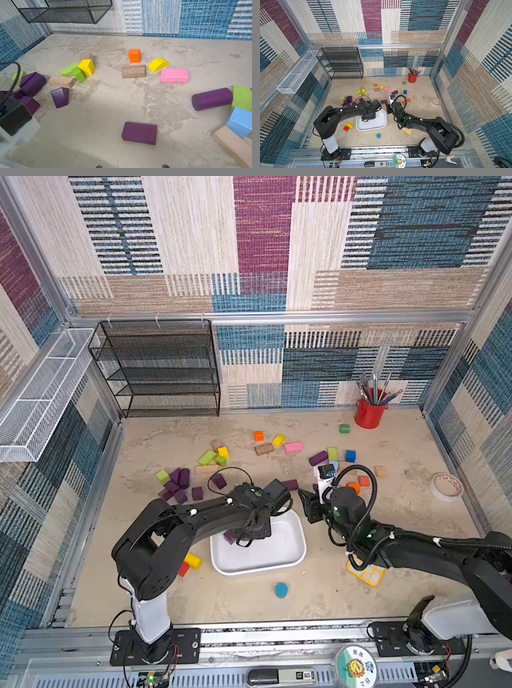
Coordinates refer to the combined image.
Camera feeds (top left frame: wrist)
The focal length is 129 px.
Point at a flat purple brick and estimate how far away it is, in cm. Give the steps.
Position in the image: (139, 133)
Edges: (123, 129), (156, 135)
Apparent size = sqrt((156 - 123)^2 + (135 - 129)^2) = 34 px
Actual size ≈ 6.0 cm
Distance from the camera = focal length * actual size / apparent size = 129 * 6.0 / 34 = 22.8 cm
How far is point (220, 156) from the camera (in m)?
0.198
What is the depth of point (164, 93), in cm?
28.9
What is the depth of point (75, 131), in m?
0.265
